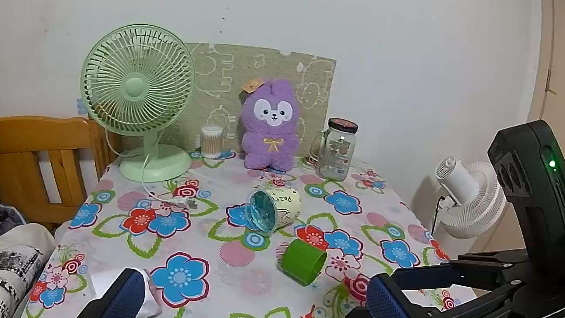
- To pass between the white fan at <474, 190> and the green desk fan at <138, 74> without going around either, which side of the white fan at <474, 190> should the fingers skim past, left or right?
- Left
- Could the robot's hand more easily wrap fully around the purple plush toy than around the green plastic cup?
- No
- If a gripper can open just wide enough to grasp the green plastic cup, can it open wide enough to grasp the purple plush toy?
- No
- Poking the purple plush toy so it drifts toward the green desk fan at <138, 74>: left or right side, as the camera sees it?
- Right
- From the camera's view, which side of the white fan at <474, 190> faces away from the green plastic cup, right or left, so a sideways reach there won't hit the green plastic cup?
- Right
- Consider two claims. First: the green desk fan at <138, 74> is farther from the lens than the white fan at <474, 190>. Second: the white fan at <474, 190> is farther from the lens than the green desk fan at <138, 74>. Which one is correct, the first claim or the second claim?
- The second claim
